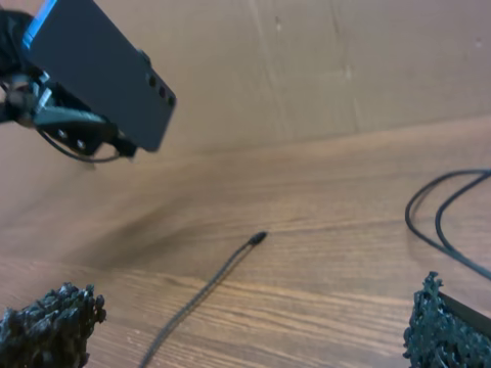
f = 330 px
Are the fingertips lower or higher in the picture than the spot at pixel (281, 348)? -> Higher.
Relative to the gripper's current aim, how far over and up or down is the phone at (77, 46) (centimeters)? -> Left 14.3cm, up 6.1cm.
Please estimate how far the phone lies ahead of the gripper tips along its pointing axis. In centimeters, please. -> Approx. 21.2cm.
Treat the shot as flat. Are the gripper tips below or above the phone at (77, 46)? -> Below.
